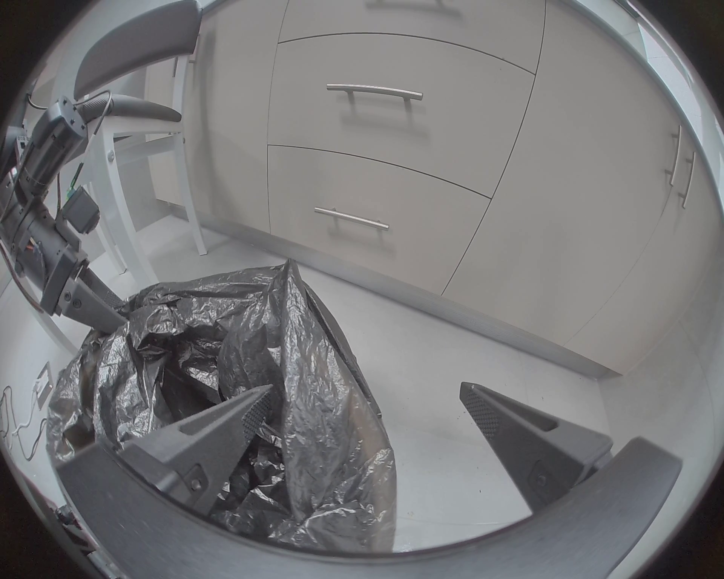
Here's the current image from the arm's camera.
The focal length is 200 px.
Camera-to-surface at (467, 199) range?
It's 290 millimeters away.
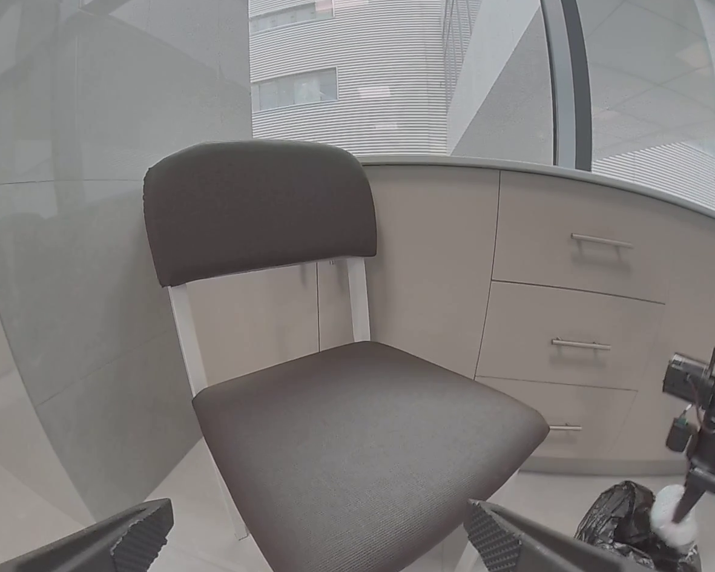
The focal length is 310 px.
Camera-to-surface at (553, 264) range?
It's 621 millimeters away.
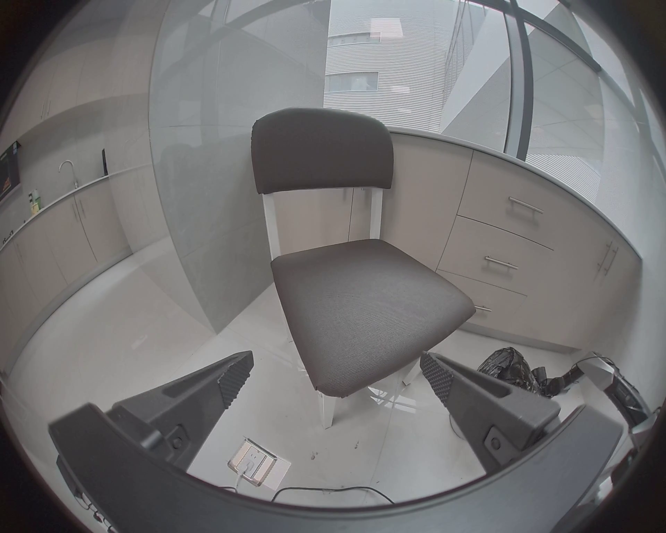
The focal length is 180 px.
Camera-to-surface at (416, 381) range?
It's 591 millimeters away.
